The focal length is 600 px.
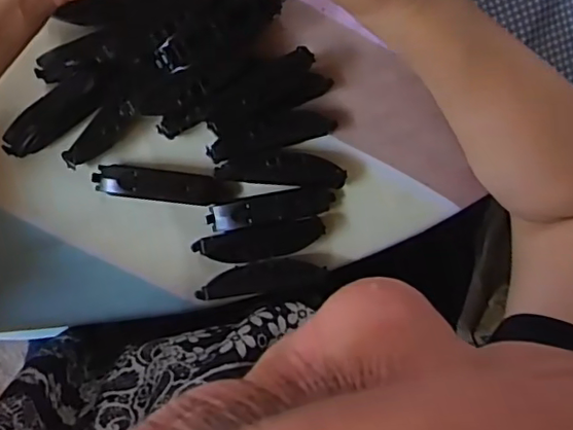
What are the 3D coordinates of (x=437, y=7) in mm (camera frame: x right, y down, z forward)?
(80, -110, 319)

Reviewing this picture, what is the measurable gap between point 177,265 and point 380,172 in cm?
14.5

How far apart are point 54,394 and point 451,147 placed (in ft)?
0.906

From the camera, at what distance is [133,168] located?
0.352 meters

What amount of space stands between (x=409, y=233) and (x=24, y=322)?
9.88 inches

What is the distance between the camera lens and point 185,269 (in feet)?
1.209

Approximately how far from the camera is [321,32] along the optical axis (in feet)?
1.246

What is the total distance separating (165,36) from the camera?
0.335 meters

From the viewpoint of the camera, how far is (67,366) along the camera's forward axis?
33.5 cm

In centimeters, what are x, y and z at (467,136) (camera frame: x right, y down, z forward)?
(11.2, -4.9, 37.1)

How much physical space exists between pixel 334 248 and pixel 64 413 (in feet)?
0.616

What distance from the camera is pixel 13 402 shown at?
26.1 centimetres

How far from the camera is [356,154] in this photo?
1.280 ft

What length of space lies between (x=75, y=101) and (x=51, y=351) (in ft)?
0.469

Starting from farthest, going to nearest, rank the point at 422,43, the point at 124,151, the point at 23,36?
the point at 124,151 → the point at 422,43 → the point at 23,36

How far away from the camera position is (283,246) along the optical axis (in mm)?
374

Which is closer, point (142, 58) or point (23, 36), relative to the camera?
point (23, 36)

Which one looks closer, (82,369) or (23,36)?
(23,36)

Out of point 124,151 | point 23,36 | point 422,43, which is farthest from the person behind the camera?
point 124,151

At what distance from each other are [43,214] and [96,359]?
0.318 feet

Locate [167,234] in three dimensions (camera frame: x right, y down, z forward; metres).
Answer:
(-0.074, 0.012, 0.368)

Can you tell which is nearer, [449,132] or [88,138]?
[88,138]

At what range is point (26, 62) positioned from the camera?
343mm
